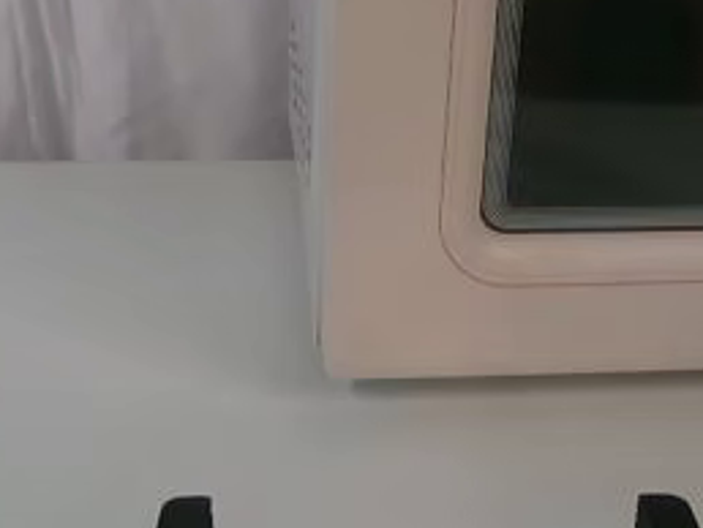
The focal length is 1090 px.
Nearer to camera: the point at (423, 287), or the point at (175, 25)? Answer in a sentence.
The point at (423, 287) is nearer.
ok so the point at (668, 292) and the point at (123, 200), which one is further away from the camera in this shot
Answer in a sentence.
The point at (123, 200) lies farther out.
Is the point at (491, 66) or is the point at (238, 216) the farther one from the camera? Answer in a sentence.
The point at (238, 216) sits farther back.
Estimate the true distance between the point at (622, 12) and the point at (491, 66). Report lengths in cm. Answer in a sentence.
I get 4.7cm.
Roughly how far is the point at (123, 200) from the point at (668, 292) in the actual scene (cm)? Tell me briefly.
Estimated: 30.2cm.
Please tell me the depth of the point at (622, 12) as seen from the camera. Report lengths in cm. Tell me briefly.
34.6cm from the camera.
